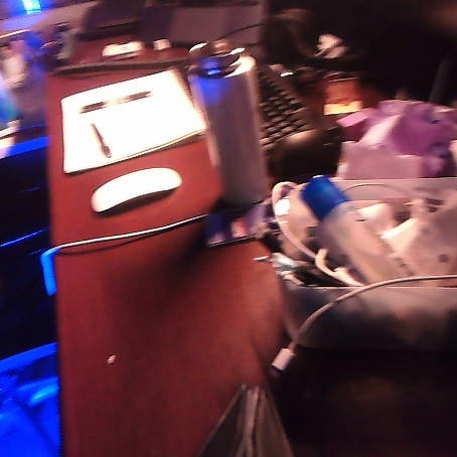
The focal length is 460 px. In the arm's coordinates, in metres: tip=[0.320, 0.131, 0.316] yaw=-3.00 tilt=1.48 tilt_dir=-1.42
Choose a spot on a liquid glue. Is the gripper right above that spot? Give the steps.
Liquid glue: pixel (343, 226)
Spot straight below the gripper: below the image
Offset right in the image ~ 0.032 m
Offset up in the image ~ 0.275 m
Image right, in the arm's axes = (cos(yaw), sin(yaw)) = (cos(-3.00), sin(-3.00)) = (-0.990, -0.141)
Image up, in the arm's axes = (-sin(yaw), cos(yaw)) = (0.141, -0.990)
Move = offset right * image right + offset up * image up = 0.032 * (-0.990, -0.141) + 0.275 * (0.141, -0.990) = (0.007, -0.277) m
Goal = tip + move = (0.320, 0.131) + (0.007, -0.277) = (0.327, -0.146) m
Length of the move = sqrt(0.007**2 + (-0.277)**2) = 0.277 m
Lined up (within 0.02 m)? 0.277 >= 0.02, so no
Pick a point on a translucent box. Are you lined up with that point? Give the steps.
Translucent box: pixel (421, 311)
Spot straight below the gripper: below the image
Offset right in the image ~ 0.091 m
Offset up in the image ~ 0.203 m
Image right, in the arm's axes = (cos(yaw), sin(yaw)) = (cos(-3.00), sin(-3.00)) = (-0.990, -0.141)
Image up, in the arm's axes = (-sin(yaw), cos(yaw)) = (0.141, -0.990)
Move = offset right * image right + offset up * image up = 0.091 * (-0.990, -0.141) + 0.203 * (0.141, -0.990) = (-0.061, -0.214) m
Goal = tip + move = (0.320, 0.131) + (-0.061, -0.214) = (0.259, -0.083) m
Length of the move = sqrt((-0.061)**2 + (-0.214)**2) = 0.223 m
Lined up (within 0.02 m)? 0.223 >= 0.02, so no
